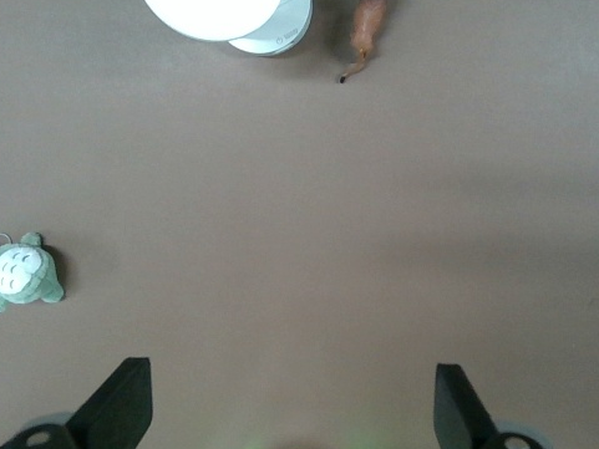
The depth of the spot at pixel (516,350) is 25.7 in.
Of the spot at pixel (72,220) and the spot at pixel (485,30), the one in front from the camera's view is the spot at pixel (485,30).
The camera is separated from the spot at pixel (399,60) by 22.5 in.
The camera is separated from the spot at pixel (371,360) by 26.5 in.
